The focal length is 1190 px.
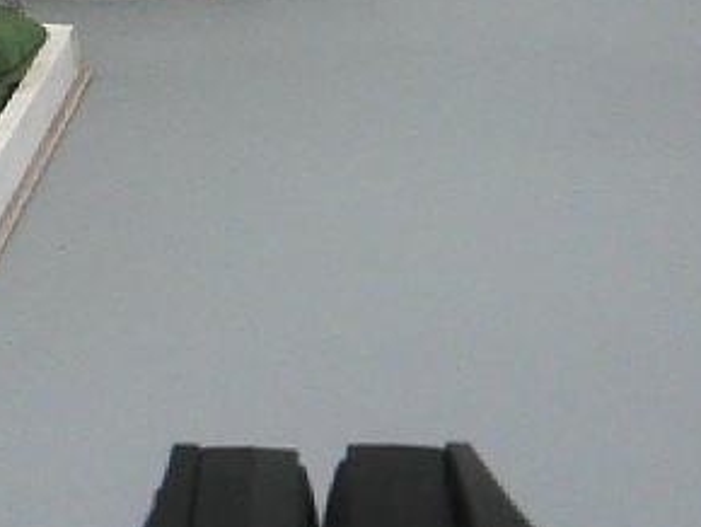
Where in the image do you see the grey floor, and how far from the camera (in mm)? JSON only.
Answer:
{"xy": [639, 158], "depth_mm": 1775}

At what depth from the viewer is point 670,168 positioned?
5.768 feet

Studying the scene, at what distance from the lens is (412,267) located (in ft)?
5.19

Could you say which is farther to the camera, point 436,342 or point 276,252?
point 276,252

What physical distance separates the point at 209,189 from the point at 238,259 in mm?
171

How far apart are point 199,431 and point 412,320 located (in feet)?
1.07

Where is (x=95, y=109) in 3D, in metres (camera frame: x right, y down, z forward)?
(-0.407, -0.245, 1.892)

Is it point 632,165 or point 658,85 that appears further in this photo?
point 658,85

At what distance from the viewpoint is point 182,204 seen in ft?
5.55

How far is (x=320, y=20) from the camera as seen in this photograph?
2111mm

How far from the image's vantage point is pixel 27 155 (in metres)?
1.72

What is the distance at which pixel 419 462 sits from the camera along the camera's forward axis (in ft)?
0.47

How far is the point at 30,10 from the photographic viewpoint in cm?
215.4

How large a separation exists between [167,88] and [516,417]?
2.879 ft

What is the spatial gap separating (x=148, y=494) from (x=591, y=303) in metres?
0.62

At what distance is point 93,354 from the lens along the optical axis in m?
1.46

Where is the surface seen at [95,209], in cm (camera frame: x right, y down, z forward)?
(-36.3, -7.7, 168.8)

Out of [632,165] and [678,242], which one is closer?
[678,242]
